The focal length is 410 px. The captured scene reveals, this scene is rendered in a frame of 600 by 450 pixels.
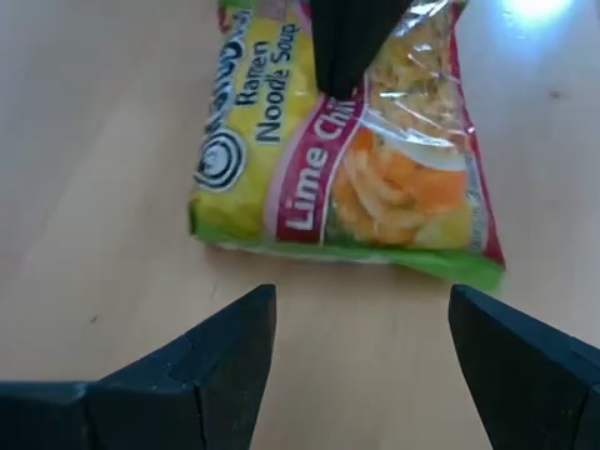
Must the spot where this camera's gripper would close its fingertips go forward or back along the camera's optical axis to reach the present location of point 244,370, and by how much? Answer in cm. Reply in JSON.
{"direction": "back", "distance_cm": 2.9}

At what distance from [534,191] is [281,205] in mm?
118

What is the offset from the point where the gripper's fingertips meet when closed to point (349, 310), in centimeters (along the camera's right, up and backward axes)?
(0.2, -1.2, -4.2)

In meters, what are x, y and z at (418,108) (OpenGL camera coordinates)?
(0.045, 0.044, -0.151)

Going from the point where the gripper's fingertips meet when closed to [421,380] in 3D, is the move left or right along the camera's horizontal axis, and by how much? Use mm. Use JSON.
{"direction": "right", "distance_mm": 26}

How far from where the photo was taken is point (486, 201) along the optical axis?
144 millimetres

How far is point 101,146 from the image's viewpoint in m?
0.187

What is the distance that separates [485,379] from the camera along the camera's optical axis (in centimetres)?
8.3

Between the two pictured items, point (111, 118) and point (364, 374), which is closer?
point (364, 374)

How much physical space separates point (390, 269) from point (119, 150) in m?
0.130

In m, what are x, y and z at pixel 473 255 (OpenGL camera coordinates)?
(0.061, -0.011, -0.140)

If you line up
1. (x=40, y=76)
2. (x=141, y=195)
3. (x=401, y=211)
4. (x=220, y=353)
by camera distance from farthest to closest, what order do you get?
(x=40, y=76), (x=141, y=195), (x=401, y=211), (x=220, y=353)

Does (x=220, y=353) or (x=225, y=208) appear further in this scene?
(x=225, y=208)

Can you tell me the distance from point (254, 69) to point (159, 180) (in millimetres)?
62

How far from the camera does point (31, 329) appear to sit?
0.149 metres

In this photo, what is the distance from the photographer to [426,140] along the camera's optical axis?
0.475 ft

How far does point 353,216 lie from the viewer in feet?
0.449

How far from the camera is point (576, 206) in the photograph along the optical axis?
0.172 meters

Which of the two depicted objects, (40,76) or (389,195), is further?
(40,76)

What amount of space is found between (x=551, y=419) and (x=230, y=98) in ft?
0.458

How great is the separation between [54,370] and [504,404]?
5.56 inches

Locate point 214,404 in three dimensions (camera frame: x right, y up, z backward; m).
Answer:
(-0.014, -0.029, -0.065)

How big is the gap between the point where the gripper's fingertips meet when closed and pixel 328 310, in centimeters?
4.4

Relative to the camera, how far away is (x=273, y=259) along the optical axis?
0.161 meters

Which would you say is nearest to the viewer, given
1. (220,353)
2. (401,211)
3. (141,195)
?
(220,353)

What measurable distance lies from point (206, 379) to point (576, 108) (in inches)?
8.85

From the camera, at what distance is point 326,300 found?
153 mm
